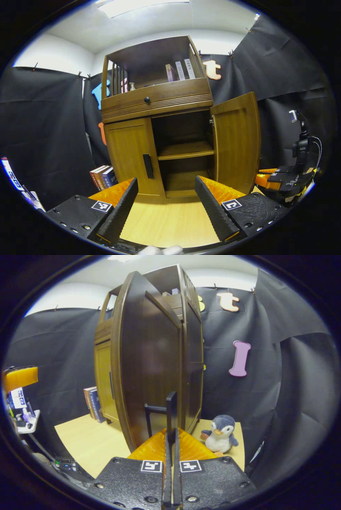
(1) Estimate the depth separation of point (240, 60) relative to point (187, 51). I need it in cm.
Solution: Roughly 17.5 cm.
(2) How far is point (242, 57) from me, looking through this camera, in cm?
Solution: Roughly 74.4 cm.
(3) What's the z-distance of point (93, 63) from the camera, in cm?
Solution: Roughly 135.1 cm.
(4) how much further is point (215, 50) than point (189, 123) from the cam
I need it in cm.
Solution: Roughly 15.3 cm.
(5) what is distance of point (173, 131) to the camera
I need it in cm.
Solution: Roughly 82.4 cm.
